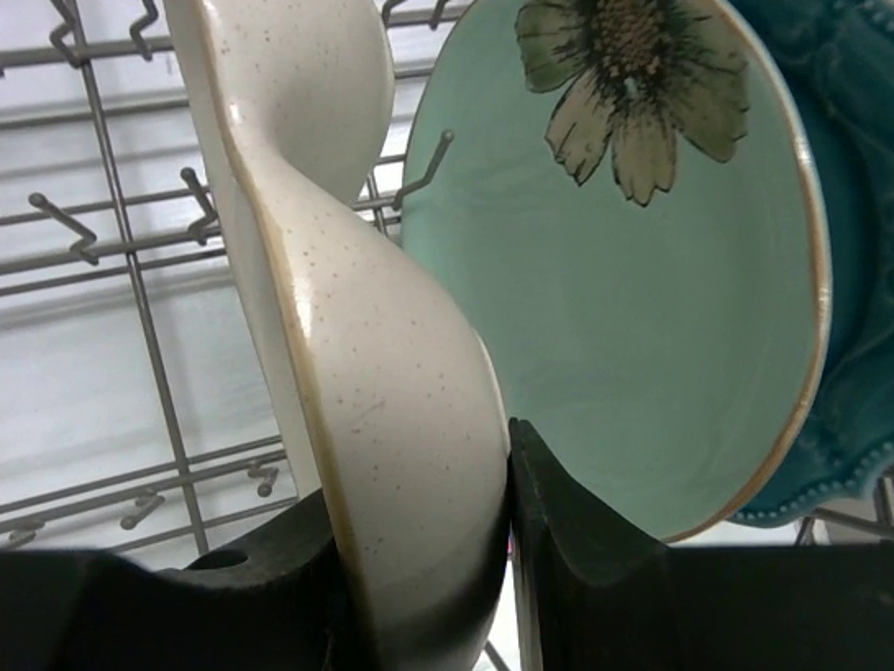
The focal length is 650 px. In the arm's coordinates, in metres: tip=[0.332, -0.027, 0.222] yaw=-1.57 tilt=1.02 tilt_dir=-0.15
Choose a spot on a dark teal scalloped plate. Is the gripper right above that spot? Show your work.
Dark teal scalloped plate: pixel (876, 84)
Spot straight below the gripper: (461, 434)
Gap right in the picture: about 0.111 m
Gap up in the picture: about 0.091 m
Picture right, in the arm's axes = (cos(yaw), sin(yaw)) = (cos(-1.57), sin(-1.57)) = (0.001, -1.000)
Picture up, in the arm's axes = (-sin(yaw), cos(yaw)) = (1.000, 0.001)
Move = gap right * picture right + gap up * picture up = 0.111 * (0.001, -1.000) + 0.091 * (1.000, 0.001) = (0.091, -0.111) m
Goal = tip + move = (0.332, -0.027) + (0.091, -0.111) = (0.423, -0.138) m
Distance to move = sqrt(0.091^2 + (-0.111)^2) = 0.144 m
Lined up (within 0.02 m)? 0.144 >= 0.02, so no
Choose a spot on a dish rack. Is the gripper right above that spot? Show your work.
Dish rack: pixel (117, 429)
Spot straight below the gripper: (461, 434)
Gap right in the picture: about -0.127 m
Gap up in the picture: about 0.004 m
Picture right, in the arm's axes = (cos(yaw), sin(yaw)) = (cos(-1.57), sin(-1.57)) = (0.001, -1.000)
Picture up, in the arm's axes = (-sin(yaw), cos(yaw)) = (1.000, 0.001)
Move = gap right * picture right + gap up * picture up = -0.127 * (0.001, -1.000) + 0.004 * (1.000, 0.001) = (0.004, 0.127) m
Goal = tip + move = (0.332, -0.027) + (0.004, 0.127) = (0.336, 0.100) m
Distance to move = sqrt(0.004^2 + 0.127^2) = 0.127 m
Lined up (within 0.02 m)? 0.127 >= 0.02, so no
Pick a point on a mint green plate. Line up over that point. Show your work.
Mint green plate: pixel (617, 219)
Spot straight below the gripper: (461, 434)
Gap right in the picture: about 0.061 m
Gap up in the picture: about 0.069 m
Picture right, in the arm's axes = (cos(yaw), sin(yaw)) = (cos(-1.57), sin(-1.57)) = (0.001, -1.000)
Picture up, in the arm's axes = (-sin(yaw), cos(yaw)) = (1.000, 0.001)
Move = gap right * picture right + gap up * picture up = 0.061 * (0.001, -1.000) + 0.069 * (1.000, 0.001) = (0.069, -0.061) m
Goal = tip + move = (0.332, -0.027) + (0.069, -0.061) = (0.401, -0.088) m
Distance to move = sqrt(0.069^2 + (-0.061)^2) = 0.092 m
Lined up to begin with (within 0.02 m)? 0.092 >= 0.02, so no
